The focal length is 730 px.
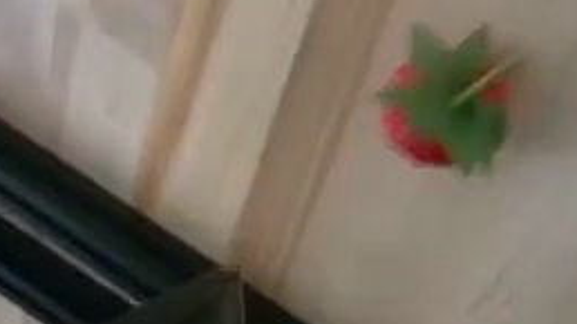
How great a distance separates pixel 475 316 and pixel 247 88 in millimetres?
108

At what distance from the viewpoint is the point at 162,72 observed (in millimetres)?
264

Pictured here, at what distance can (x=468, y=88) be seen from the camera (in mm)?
186

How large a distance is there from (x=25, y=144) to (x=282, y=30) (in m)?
0.14

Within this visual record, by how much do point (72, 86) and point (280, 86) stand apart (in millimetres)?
92

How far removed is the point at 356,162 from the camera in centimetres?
23.8

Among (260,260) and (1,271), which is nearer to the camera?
(260,260)

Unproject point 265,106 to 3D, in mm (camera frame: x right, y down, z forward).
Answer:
(-7, -19, 247)

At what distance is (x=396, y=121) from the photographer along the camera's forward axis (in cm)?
18.2

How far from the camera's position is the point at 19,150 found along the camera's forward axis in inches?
12.37

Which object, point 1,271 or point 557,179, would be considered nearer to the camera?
point 557,179

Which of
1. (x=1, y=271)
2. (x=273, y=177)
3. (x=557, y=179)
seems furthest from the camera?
(x=1, y=271)

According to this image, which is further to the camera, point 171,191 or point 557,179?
point 171,191

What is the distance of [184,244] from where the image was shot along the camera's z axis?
295 mm

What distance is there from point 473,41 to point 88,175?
0.17 m

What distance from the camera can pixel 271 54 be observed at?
0.24 metres

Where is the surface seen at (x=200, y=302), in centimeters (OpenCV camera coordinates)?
(-1.1, 1.8, 9.5)

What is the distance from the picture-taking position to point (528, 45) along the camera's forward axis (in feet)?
0.63

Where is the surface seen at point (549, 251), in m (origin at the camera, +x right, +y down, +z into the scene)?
(0.080, 0.028, 0.214)

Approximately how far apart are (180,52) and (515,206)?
4.86 inches

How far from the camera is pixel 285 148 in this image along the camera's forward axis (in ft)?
0.82

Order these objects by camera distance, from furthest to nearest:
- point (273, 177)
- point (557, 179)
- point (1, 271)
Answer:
point (1, 271), point (273, 177), point (557, 179)

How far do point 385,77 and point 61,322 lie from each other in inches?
7.69
